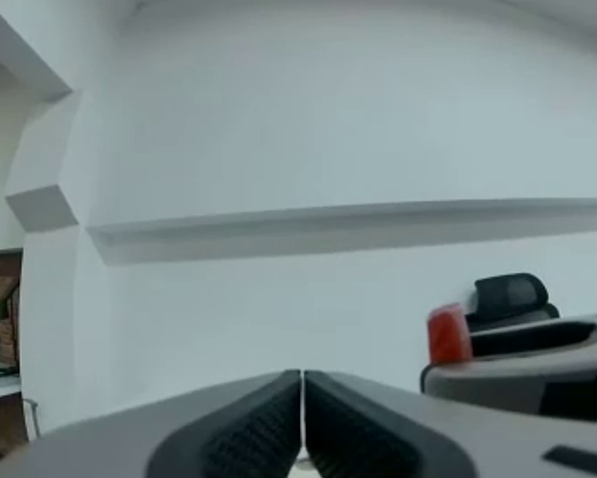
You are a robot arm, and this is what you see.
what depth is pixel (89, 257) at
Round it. About 104 cm from the camera.
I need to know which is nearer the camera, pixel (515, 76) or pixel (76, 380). Pixel (76, 380) is closest.
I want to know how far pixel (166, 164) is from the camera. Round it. I'd say 107 cm.
